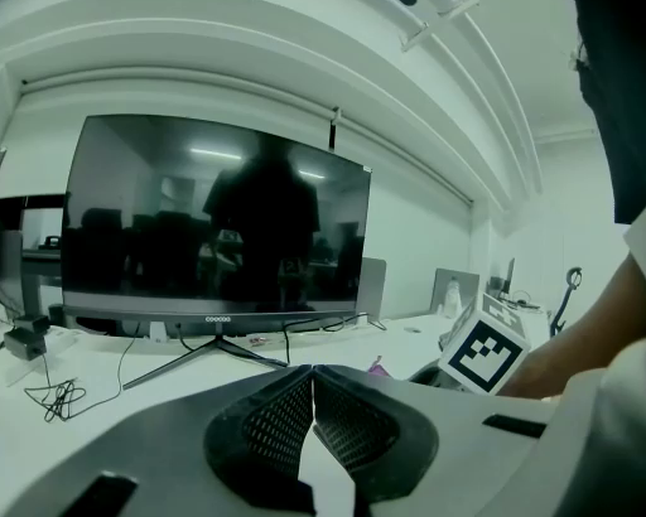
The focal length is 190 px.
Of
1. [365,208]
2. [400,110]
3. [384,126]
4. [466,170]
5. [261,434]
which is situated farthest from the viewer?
[466,170]

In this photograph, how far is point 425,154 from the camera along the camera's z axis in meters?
1.165

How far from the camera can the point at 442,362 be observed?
0.494ft

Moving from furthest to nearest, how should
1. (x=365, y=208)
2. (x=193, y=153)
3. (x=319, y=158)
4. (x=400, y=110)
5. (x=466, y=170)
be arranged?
(x=466, y=170)
(x=400, y=110)
(x=365, y=208)
(x=319, y=158)
(x=193, y=153)

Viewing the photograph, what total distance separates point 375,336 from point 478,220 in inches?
74.93

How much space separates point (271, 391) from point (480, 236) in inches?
89.67

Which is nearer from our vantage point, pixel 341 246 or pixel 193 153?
pixel 193 153

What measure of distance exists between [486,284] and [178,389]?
230.2 centimetres

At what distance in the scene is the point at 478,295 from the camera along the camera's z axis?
0.179 metres

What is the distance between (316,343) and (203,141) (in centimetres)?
51.8

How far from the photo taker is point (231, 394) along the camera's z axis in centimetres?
6.4

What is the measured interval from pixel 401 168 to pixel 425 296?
0.919 metres

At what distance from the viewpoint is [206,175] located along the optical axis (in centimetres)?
27.1

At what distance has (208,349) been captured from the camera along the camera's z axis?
13.25 inches

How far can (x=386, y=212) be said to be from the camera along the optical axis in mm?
1085

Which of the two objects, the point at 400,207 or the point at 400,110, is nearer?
the point at 400,110

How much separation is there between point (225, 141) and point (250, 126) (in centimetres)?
56.7

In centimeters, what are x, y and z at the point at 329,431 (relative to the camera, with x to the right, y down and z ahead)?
(0.5, 9.4, 8.0)

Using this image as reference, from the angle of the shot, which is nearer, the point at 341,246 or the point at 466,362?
the point at 466,362

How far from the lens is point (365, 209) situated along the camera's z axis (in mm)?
437

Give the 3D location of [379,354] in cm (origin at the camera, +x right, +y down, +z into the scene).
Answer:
(15.0, 24.9, 45.3)

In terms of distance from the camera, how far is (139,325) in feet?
1.006

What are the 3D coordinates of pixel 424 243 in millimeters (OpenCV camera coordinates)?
(721, -110, 1285)
